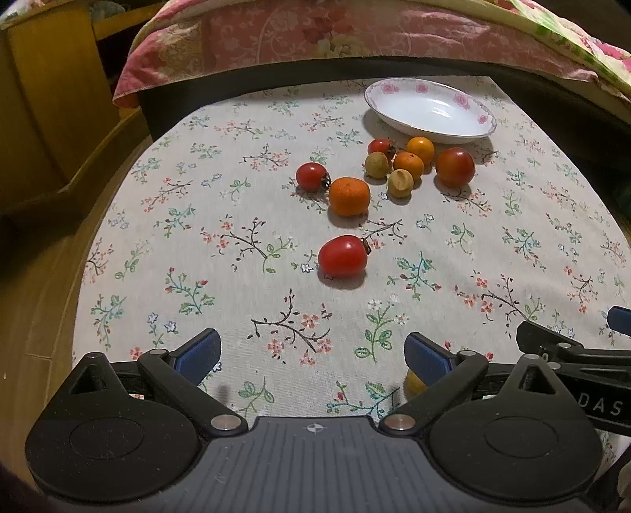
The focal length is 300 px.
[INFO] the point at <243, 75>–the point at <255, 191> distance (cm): 26.9
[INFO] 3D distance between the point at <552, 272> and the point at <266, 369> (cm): 26.5
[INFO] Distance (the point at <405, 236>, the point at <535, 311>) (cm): 13.2
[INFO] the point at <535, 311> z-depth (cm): 19.2
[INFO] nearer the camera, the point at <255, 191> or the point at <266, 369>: point at <266, 369>
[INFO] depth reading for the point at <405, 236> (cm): 23.9
